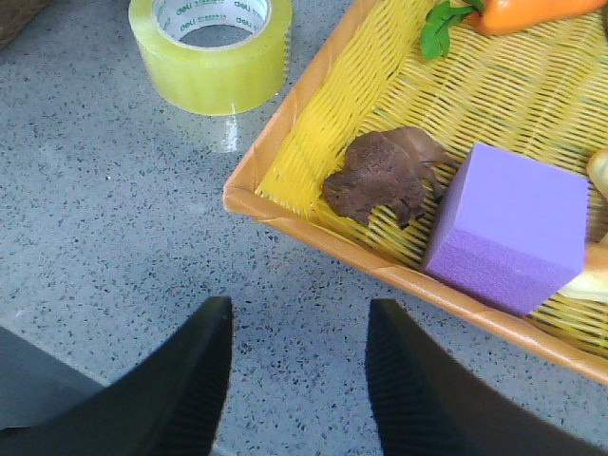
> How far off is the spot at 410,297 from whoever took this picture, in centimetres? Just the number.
27.8
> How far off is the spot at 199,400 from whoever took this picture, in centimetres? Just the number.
8.4
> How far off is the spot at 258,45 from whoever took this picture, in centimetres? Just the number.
30.6
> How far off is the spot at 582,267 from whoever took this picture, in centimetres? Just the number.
21.4
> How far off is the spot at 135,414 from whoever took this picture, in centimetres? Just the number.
6.5
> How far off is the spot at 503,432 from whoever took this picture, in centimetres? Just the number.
6.3
